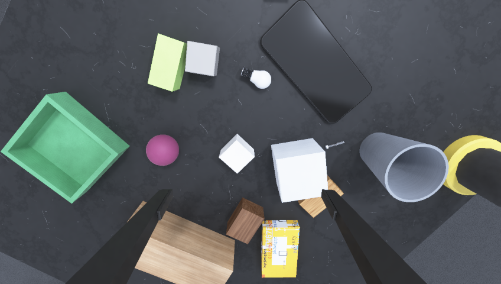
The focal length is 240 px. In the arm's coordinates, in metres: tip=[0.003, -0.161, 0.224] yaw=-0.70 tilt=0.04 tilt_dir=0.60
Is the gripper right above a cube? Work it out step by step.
Cube: pixel (237, 154)
Going straight down, the gripper lands at: (246, 123)
Offset right in the picture ≈ -0.012 m
Offset up in the picture ≈ -0.035 m
Picture right, in the arm's axes = (cos(yaw), sin(yaw)) = (cos(-0.70), sin(-0.70)) = (0.765, -0.644)
Picture up, in the arm's axes = (-sin(yaw), cos(yaw)) = (0.644, 0.765)
Move = offset right * picture right + offset up * picture up = -0.012 * (0.765, -0.644) + (-0.035) * (0.644, 0.765) = (-0.032, -0.019) m
Target = tip + move = (0.003, -0.161) + (-0.032, -0.019) = (-0.029, -0.180) m
Length of the move = sqrt((-0.032)^2 + (-0.019)^2) = 0.037 m
Lined up (within 0.02 m)? 0.037 >= 0.02, so no
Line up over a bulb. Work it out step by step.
Bulb: pixel (257, 77)
Going straight down, the gripper lands at: (246, 123)
Offset right in the picture ≈ 0.015 m
Offset up in the picture ≈ 0.063 m
Picture right, in the arm's axes = (cos(yaw), sin(yaw)) = (cos(-0.70), sin(-0.70)) = (0.765, -0.644)
Picture up, in the arm's axes = (-sin(yaw), cos(yaw)) = (0.644, 0.765)
Move = offset right * picture right + offset up * picture up = 0.015 * (0.765, -0.644) + 0.063 * (0.644, 0.765) = (0.052, 0.039) m
Target = tip + move = (0.003, -0.161) + (0.052, 0.039) = (0.055, -0.122) m
Length of the move = sqrt(0.052^2 + 0.039^2) = 0.065 m
Lined up to begin with (within 0.02 m)? 0.065 >= 0.02, so no
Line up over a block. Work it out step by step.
Block: pixel (299, 170)
Going straight down, the gripper lands at: (246, 123)
Offset right in the picture ≈ 0.067 m
Offset up in the picture ≈ -0.045 m
Picture right, in the arm's axes = (cos(yaw), sin(yaw)) = (cos(-0.70), sin(-0.70)) = (0.765, -0.644)
Picture up, in the arm's axes = (-sin(yaw), cos(yaw)) = (0.644, 0.765)
Move = offset right * picture right + offset up * picture up = 0.067 * (0.765, -0.644) + (-0.045) * (0.644, 0.765) = (0.022, -0.078) m
Target = tip + move = (0.003, -0.161) + (0.022, -0.078) = (0.025, -0.239) m
Length of the move = sqrt(0.022^2 + (-0.078)^2) = 0.081 m
Lined up to begin with (within 0.02 m)? 0.081 >= 0.02, so no
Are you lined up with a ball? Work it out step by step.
Ball: pixel (162, 149)
Going straight down, the gripper lands at: (246, 123)
Offset right in the picture ≈ -0.108 m
Offset up in the picture ≈ -0.027 m
Picture right, in the arm's axes = (cos(yaw), sin(yaw)) = (cos(-0.70), sin(-0.70)) = (0.765, -0.644)
Picture up, in the arm's axes = (-sin(yaw), cos(yaw)) = (0.644, 0.765)
Move = offset right * picture right + offset up * picture up = -0.108 * (0.765, -0.644) + (-0.027) * (0.644, 0.765) = (-0.100, 0.049) m
Target = tip + move = (0.003, -0.161) + (-0.100, 0.049) = (-0.097, -0.112) m
Length of the move = sqrt((-0.100)^2 + 0.049^2) = 0.111 m
Lined up (within 0.02 m)? 0.111 >= 0.02, so no
